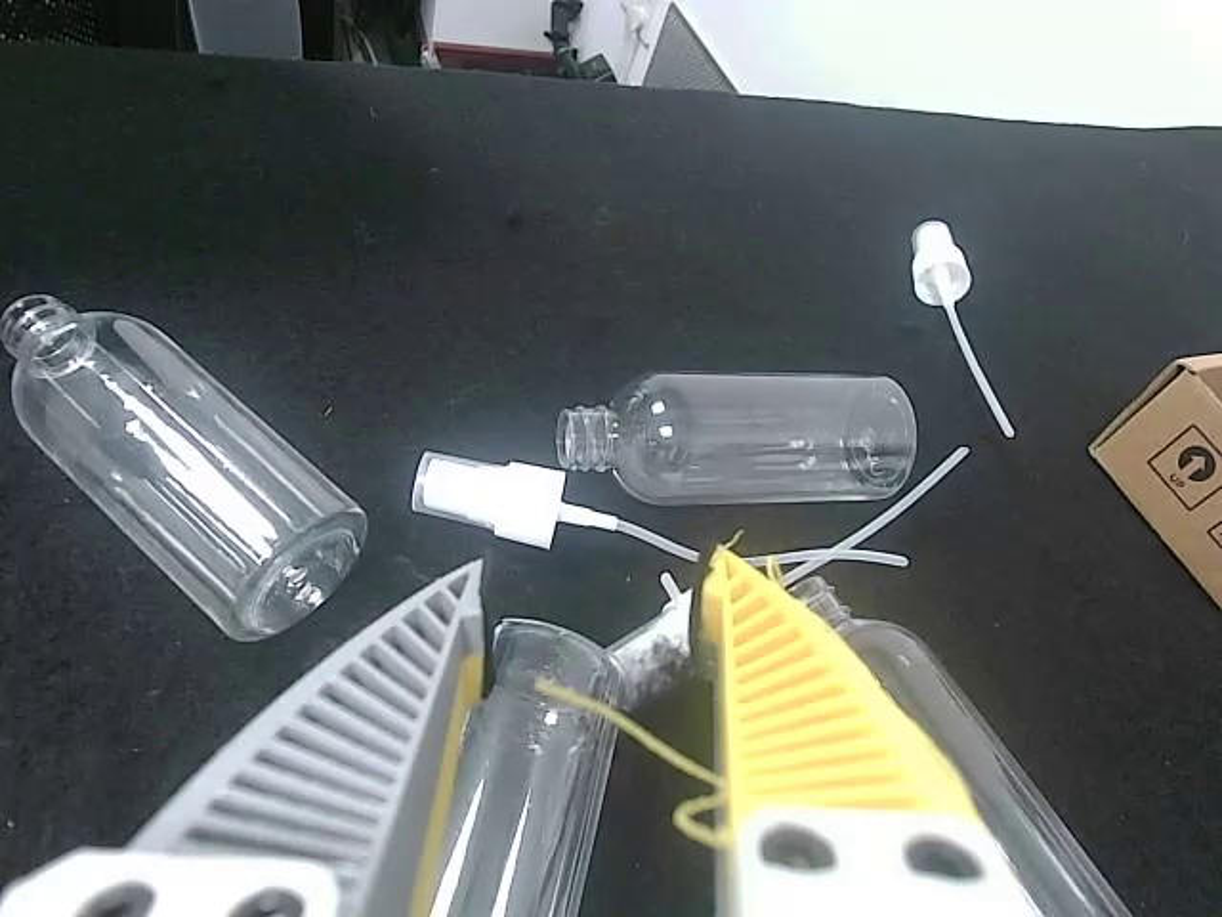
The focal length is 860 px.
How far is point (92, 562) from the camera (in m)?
0.225
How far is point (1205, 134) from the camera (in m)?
0.598
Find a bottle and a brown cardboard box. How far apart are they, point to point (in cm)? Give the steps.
Bottle: at (239, 520), depth ≈ 20.4 cm
Brown cardboard box: at (1159, 449), depth ≈ 31.9 cm
Difference across the image ≈ 29.2 cm
Depth difference = 31.9 − 20.4 = 11.5 cm
Straight-line distance = √(difference across the image² + depth difference²) = √(29.2² + 11.5²) = 31.4 cm
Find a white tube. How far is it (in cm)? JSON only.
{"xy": [961, 453], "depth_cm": 32.9}
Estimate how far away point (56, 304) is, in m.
0.233
